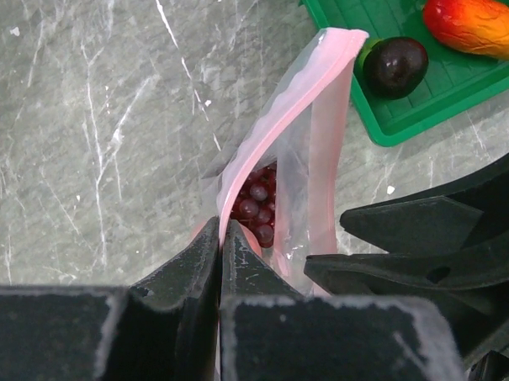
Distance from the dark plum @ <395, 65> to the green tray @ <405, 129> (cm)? 6.6cm
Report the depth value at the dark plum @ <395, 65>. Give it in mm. 365mm
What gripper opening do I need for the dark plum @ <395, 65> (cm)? 6.1cm
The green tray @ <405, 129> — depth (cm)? 36.9cm
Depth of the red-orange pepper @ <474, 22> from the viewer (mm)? 367mm
